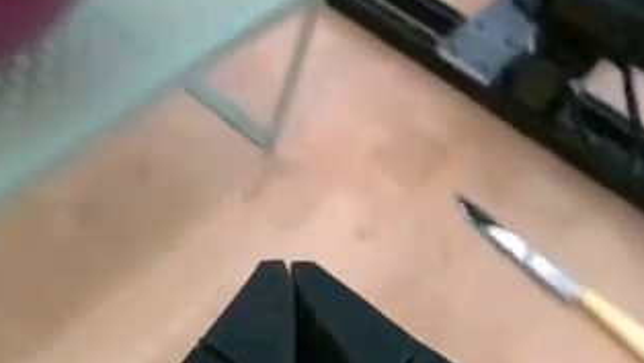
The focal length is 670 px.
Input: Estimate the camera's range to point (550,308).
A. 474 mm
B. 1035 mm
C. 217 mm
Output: A.
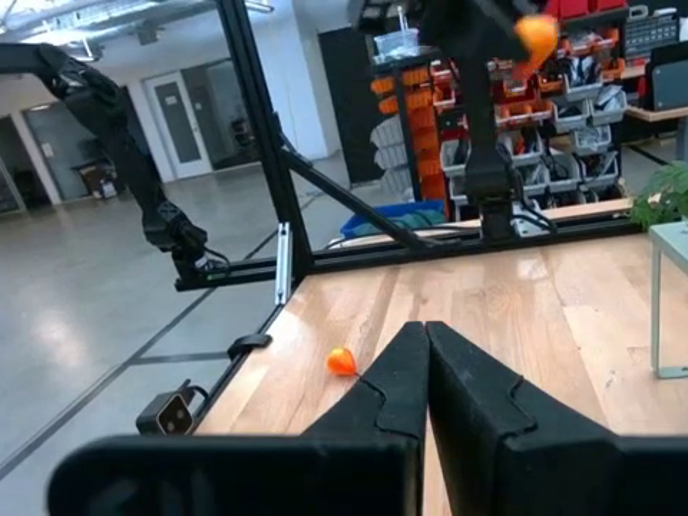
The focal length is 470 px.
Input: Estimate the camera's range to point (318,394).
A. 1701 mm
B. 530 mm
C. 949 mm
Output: B.
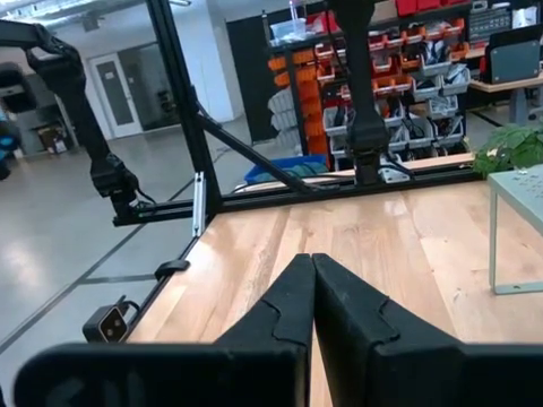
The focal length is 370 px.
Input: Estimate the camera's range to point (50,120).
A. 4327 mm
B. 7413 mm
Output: A.
